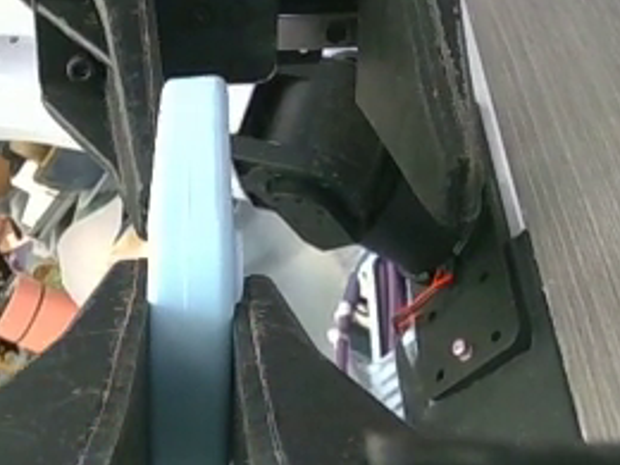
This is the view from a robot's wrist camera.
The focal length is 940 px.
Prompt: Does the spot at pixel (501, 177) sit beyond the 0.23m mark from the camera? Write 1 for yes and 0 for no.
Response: 1

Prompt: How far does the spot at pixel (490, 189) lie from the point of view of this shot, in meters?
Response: 0.544m

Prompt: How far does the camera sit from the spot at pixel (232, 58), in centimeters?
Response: 23.4cm

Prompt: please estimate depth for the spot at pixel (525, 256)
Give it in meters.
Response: 0.501m

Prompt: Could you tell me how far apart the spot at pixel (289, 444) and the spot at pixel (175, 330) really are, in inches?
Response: 1.7in

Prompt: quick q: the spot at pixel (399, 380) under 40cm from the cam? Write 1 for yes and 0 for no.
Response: 0

